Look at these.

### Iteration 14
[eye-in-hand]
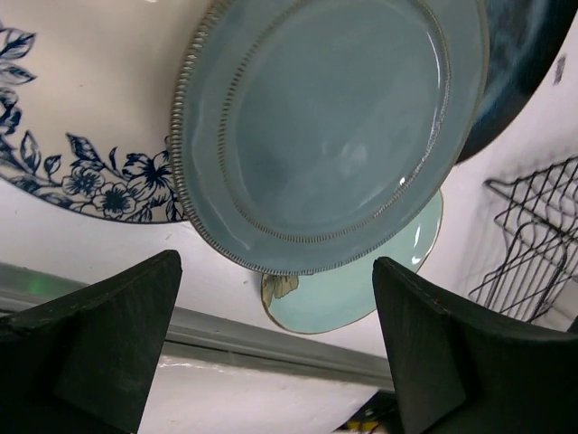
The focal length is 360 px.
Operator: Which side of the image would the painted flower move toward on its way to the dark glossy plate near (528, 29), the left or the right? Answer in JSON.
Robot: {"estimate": "right"}

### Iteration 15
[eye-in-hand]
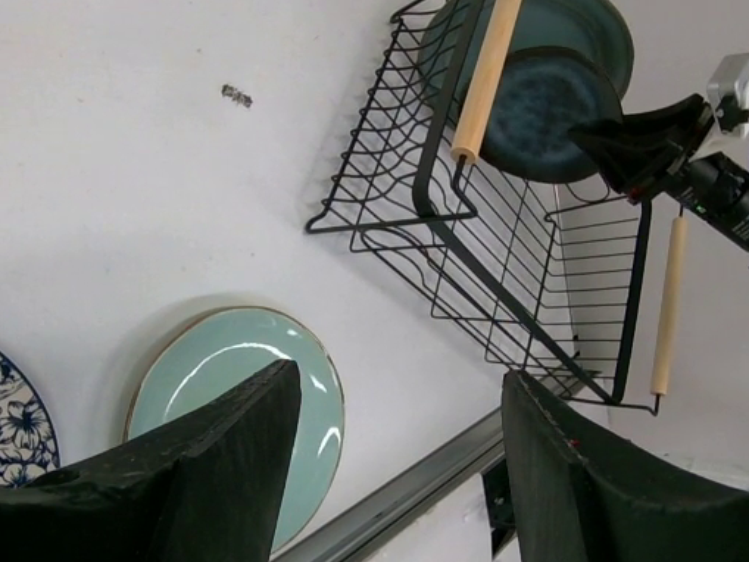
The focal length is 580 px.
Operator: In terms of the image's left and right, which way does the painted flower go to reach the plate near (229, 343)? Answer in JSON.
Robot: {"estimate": "right"}
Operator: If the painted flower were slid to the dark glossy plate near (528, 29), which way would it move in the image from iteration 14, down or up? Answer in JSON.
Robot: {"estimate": "up"}
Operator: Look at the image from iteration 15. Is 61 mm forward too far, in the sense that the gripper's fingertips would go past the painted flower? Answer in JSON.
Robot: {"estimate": false}
